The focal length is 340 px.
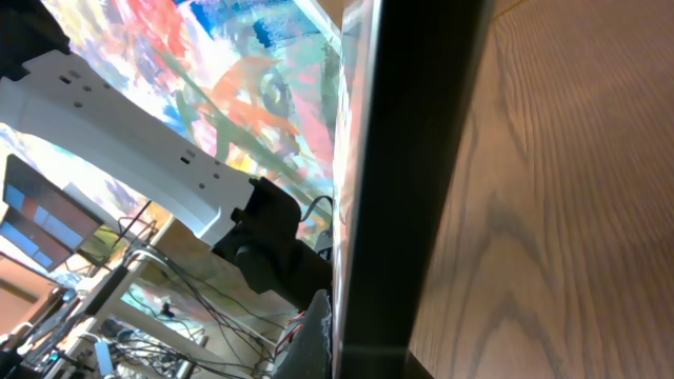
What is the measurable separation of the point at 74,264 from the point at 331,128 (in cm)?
215.4

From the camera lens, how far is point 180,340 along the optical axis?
1365 millimetres

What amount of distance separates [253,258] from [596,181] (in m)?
0.309

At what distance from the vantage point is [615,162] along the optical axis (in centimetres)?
28.7

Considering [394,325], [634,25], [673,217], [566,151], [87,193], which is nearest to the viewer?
[394,325]

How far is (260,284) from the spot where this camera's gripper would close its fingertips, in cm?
27.2

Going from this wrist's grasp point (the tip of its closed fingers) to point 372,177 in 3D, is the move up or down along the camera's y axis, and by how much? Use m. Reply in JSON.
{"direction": "up", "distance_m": 0.036}

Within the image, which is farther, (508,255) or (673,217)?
(508,255)

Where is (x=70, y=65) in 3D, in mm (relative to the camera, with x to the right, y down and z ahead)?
(-209, -97, 267)

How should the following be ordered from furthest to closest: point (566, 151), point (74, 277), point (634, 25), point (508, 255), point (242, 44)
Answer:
1. point (74, 277)
2. point (242, 44)
3. point (634, 25)
4. point (566, 151)
5. point (508, 255)

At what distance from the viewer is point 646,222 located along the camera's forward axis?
0.242m

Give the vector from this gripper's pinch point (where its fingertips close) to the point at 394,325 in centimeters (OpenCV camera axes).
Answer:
(1.0, -1.4, -4.2)

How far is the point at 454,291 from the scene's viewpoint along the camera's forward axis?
0.312m

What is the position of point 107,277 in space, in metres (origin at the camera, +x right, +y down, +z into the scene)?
(-0.838, 0.332, 1.256)

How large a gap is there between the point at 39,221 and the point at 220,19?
1319mm

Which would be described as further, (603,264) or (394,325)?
(603,264)

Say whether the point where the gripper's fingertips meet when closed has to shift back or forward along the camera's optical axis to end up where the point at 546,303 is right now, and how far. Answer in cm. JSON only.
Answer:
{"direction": "forward", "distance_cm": 15.6}

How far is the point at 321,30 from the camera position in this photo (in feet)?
2.497

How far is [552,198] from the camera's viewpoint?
1.002 ft

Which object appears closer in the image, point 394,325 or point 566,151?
point 394,325

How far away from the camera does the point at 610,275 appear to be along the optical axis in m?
0.235

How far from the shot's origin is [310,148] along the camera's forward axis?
1028mm

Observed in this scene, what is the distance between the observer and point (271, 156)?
1095mm

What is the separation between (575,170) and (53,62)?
44.5 cm

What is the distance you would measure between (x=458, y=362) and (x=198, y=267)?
56.65 inches

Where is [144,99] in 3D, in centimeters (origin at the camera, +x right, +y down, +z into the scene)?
(-59.6, -27.9, 107.0)

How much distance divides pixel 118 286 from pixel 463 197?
1305 millimetres
